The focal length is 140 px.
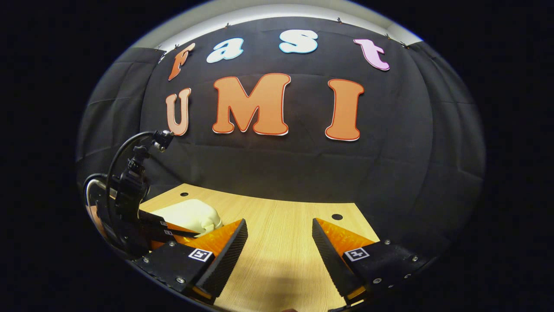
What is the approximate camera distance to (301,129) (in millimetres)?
548

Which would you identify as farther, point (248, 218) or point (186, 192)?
point (186, 192)

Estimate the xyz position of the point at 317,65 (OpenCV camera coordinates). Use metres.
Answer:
(0.160, -0.458, 0.443)

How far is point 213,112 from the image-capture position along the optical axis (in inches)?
22.33

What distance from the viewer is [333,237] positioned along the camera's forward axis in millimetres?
100

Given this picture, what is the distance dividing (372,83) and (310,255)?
80.6cm

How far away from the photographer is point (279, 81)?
48.7 centimetres

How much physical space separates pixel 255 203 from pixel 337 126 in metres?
0.548

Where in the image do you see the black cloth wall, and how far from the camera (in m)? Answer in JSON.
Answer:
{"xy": [281, 173], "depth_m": 0.630}

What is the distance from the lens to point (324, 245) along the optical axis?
0.311ft

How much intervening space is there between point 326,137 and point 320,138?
0.099 feet

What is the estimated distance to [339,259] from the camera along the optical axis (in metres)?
0.065

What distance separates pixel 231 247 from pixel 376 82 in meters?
0.761

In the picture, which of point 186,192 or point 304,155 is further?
point 186,192

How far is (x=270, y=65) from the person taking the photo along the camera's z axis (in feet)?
1.540

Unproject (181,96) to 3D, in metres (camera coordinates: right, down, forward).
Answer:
(-0.541, -0.401, 0.545)

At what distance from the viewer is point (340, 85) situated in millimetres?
459

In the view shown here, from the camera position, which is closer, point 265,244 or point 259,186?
point 265,244
